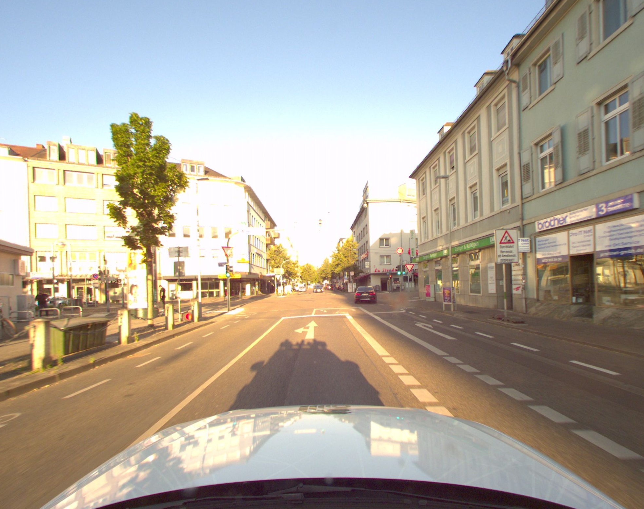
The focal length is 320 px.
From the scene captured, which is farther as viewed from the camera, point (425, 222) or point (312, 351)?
point (425, 222)

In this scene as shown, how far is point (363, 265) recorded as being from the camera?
68.0 metres

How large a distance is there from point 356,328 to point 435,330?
8.68 ft

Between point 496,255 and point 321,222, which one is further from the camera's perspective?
point 321,222

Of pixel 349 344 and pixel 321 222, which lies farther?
pixel 321 222

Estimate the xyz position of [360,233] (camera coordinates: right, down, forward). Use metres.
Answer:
(8.39, -4.37, 69.56)

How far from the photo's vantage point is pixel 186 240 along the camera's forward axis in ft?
140

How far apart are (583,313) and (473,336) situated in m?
5.23

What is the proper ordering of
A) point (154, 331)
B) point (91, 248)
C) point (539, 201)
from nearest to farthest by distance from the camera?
point (154, 331), point (539, 201), point (91, 248)

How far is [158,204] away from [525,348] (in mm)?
12510

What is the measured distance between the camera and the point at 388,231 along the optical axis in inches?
2257

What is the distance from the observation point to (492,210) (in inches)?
662

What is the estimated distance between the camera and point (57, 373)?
6226 mm

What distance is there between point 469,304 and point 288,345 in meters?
14.7

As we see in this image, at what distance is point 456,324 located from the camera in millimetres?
12109

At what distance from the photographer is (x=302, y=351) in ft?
23.4

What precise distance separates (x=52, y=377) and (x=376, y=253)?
53074 millimetres

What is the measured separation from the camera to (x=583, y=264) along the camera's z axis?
13.5 metres

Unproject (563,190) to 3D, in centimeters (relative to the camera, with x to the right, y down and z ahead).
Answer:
(888, -227, 1201)

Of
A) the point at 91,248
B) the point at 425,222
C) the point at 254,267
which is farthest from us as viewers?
the point at 254,267

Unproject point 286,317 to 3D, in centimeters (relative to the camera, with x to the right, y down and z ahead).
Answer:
(-174, 307, 1553)

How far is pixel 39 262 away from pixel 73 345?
38037 millimetres

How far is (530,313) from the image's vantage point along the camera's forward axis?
1315 cm
